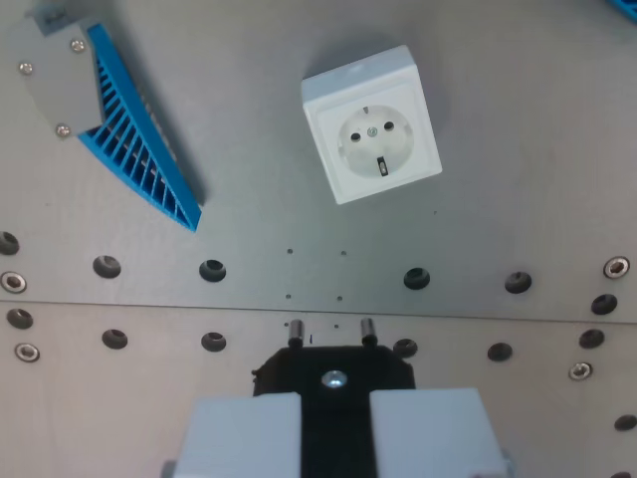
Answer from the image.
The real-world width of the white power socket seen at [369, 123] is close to 60 mm.
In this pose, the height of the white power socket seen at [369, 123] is 50 mm.
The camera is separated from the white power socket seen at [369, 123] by 328 mm.
